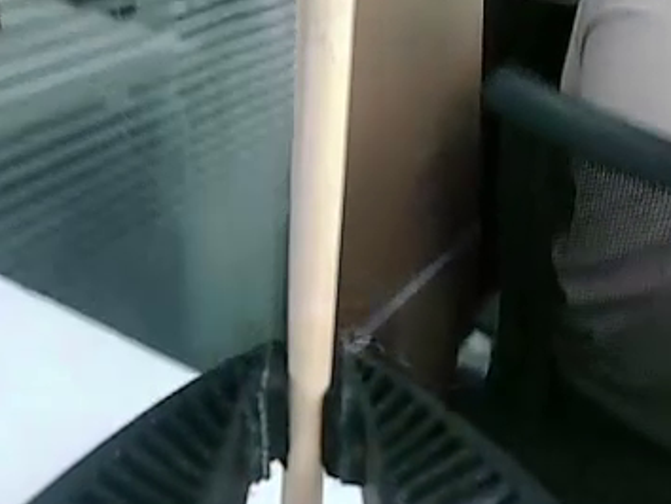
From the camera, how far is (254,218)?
1.192 meters

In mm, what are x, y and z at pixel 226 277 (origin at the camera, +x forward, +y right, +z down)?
(1174, -150, 35)

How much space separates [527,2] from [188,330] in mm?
888

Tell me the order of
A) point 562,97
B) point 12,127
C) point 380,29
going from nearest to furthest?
1. point 562,97
2. point 12,127
3. point 380,29

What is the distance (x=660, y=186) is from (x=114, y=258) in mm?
689

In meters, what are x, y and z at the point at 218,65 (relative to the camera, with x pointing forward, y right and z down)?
(1.038, -0.142, -0.228)

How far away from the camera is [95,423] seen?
0.488 metres

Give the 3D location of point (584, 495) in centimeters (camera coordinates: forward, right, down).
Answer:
(63.6, 18.4, 18.0)

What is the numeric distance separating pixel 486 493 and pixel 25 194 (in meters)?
0.827

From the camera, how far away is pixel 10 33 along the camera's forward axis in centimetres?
79.0

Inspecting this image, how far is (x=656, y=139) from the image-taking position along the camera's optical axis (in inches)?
17.17

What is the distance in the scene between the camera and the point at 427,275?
1.476 m

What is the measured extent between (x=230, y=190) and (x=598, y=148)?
0.737 m

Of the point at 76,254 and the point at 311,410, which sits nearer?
the point at 311,410

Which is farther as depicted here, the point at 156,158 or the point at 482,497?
the point at 156,158

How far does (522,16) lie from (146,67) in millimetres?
898

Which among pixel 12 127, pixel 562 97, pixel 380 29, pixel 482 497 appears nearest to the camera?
pixel 482 497

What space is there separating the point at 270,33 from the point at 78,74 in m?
0.307

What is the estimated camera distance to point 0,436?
18.75 inches

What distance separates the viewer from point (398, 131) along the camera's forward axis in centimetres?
126.4

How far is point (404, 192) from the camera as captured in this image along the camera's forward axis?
52.66 inches

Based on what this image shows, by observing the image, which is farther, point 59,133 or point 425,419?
point 59,133

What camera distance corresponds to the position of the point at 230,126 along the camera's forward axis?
3.572ft
